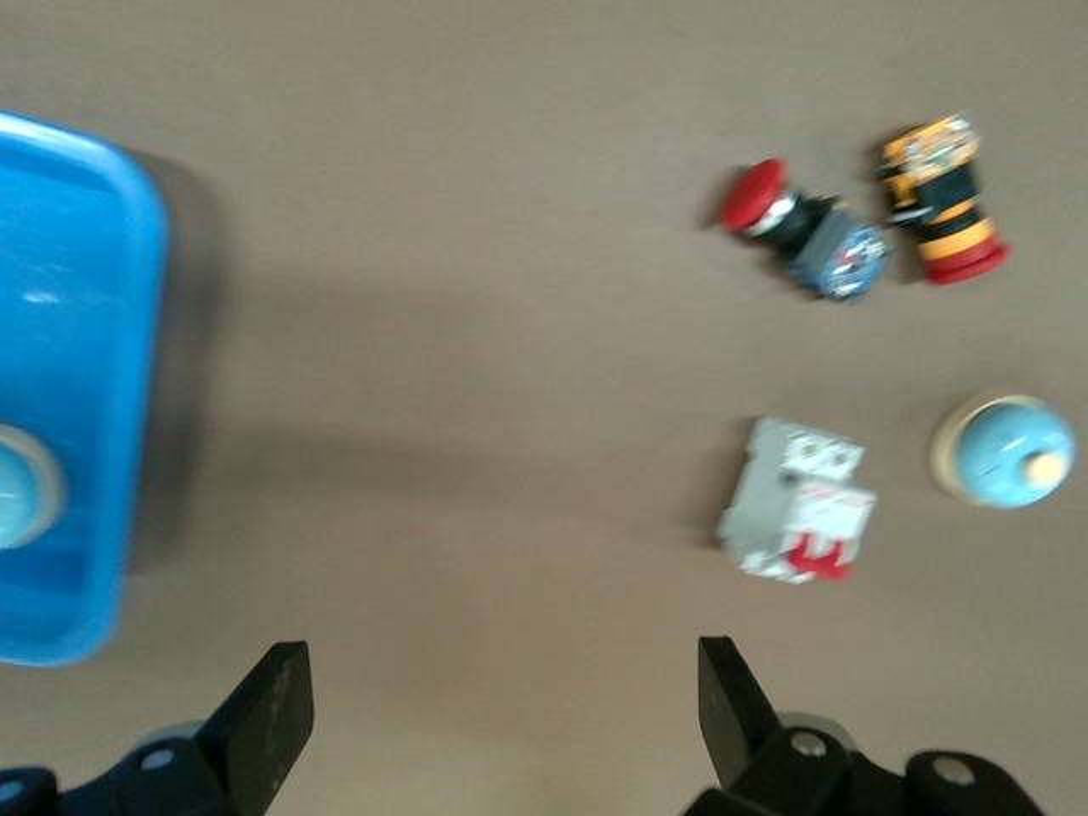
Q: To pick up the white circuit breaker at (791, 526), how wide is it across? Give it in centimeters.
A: 6.7cm
